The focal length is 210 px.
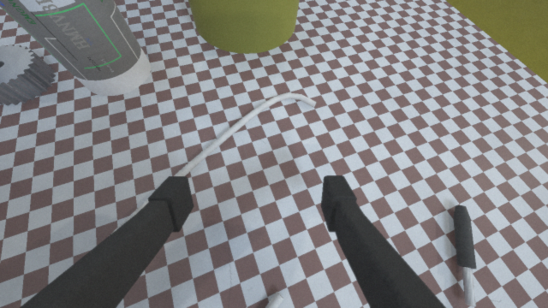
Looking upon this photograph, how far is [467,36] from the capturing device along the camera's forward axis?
0.676 ft

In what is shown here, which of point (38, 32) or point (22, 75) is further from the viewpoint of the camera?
point (22, 75)

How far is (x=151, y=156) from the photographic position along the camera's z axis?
0.432 feet

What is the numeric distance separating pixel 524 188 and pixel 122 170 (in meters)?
0.261

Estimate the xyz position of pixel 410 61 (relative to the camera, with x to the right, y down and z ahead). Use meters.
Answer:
(0.123, -0.084, 0.185)

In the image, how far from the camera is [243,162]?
134 millimetres

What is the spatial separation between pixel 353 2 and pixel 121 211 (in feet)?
0.921

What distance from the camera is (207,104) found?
15.2 cm

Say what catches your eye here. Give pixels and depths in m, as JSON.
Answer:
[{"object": "plug", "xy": [465, 251], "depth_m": 0.111}, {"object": "gear", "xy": [22, 74], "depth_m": 0.134}]

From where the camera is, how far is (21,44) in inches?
6.60

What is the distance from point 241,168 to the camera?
132 mm

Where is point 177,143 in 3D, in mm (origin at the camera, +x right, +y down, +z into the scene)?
(-64, -7, 137)

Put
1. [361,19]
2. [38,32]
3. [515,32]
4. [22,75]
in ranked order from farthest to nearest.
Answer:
[515,32] → [361,19] → [22,75] → [38,32]

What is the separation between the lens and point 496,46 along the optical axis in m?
0.201

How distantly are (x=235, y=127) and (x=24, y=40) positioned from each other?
0.197 m

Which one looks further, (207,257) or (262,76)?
(262,76)

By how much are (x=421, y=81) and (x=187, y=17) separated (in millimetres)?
219

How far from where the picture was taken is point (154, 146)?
0.135m
